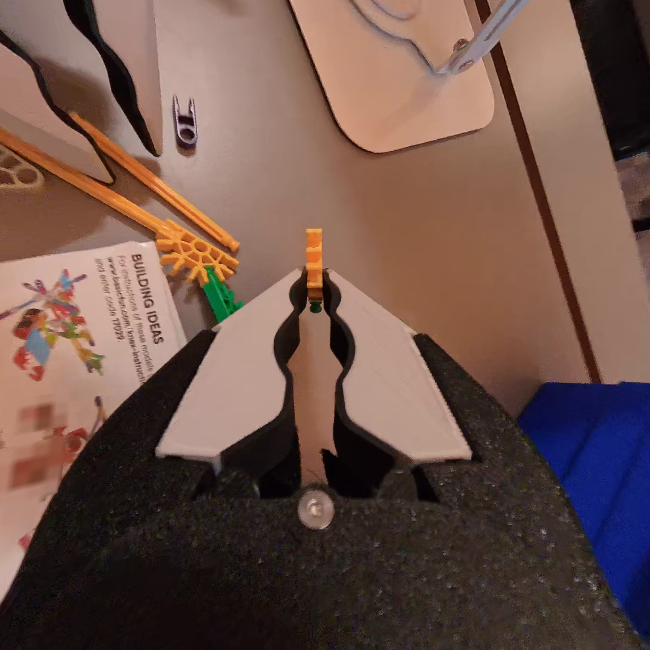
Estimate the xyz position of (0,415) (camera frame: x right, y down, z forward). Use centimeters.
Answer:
(-11.2, 3.1, 11.0)

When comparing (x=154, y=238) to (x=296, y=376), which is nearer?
(x=154, y=238)

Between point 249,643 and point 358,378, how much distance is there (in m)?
0.051

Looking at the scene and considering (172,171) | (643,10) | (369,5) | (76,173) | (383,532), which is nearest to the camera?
(383,532)

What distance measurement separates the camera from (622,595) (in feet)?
0.468

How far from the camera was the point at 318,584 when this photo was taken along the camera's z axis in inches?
1.80

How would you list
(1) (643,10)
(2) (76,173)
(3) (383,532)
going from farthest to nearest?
(1) (643,10), (2) (76,173), (3) (383,532)

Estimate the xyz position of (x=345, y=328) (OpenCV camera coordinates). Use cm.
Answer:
(0.6, 0.1, 9.9)

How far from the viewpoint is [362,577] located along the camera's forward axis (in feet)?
0.153

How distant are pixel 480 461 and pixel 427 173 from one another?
0.717ft

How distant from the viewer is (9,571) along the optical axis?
111 millimetres

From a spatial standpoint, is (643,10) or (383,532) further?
(643,10)

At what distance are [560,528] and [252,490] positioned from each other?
0.052 m

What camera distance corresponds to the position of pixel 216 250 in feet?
0.500

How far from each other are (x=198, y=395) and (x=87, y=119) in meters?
0.144

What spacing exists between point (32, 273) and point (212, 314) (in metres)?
0.069

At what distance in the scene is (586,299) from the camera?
323 millimetres

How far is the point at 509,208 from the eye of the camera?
0.270 metres

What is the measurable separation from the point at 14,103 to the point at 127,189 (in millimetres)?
53

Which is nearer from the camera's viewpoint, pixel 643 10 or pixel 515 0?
pixel 515 0

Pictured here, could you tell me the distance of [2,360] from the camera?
0.111 meters

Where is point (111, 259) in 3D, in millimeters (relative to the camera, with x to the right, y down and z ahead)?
(-88, -27, 128)

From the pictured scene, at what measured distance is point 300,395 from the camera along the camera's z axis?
0.178 m
